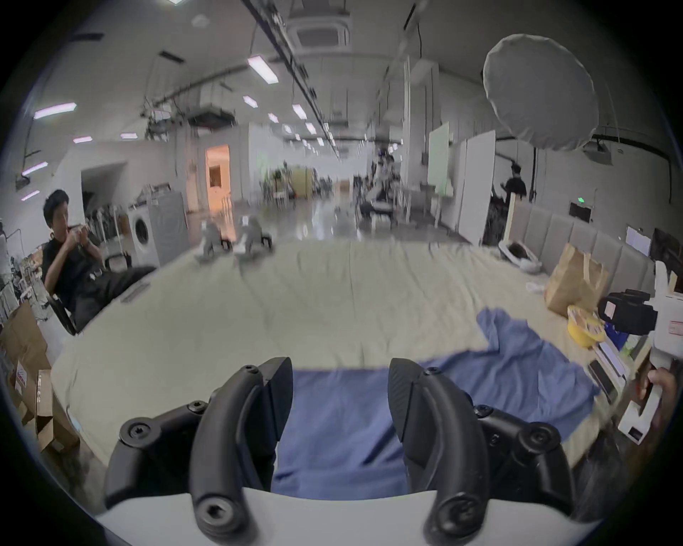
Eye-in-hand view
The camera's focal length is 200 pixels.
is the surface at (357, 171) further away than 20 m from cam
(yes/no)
No
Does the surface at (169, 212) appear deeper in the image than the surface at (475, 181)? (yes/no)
No
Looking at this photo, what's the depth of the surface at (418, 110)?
About 4.3 m
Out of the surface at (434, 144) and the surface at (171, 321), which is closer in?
The surface at (171, 321)
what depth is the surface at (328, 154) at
About 6.2 m
